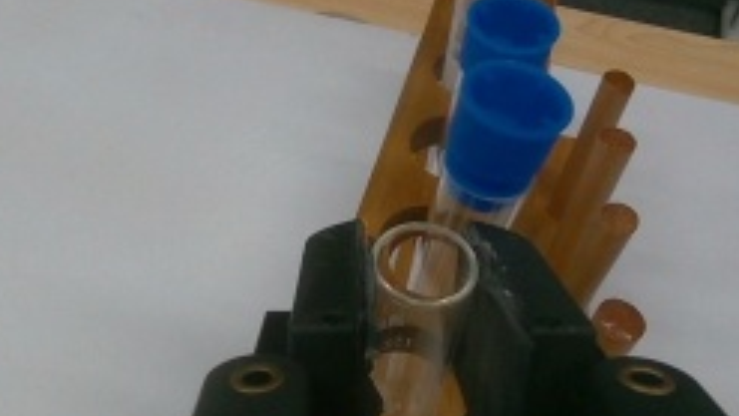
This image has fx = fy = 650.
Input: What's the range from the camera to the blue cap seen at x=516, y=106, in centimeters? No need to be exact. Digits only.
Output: 8
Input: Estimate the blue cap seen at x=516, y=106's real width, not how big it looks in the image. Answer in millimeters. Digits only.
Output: 12
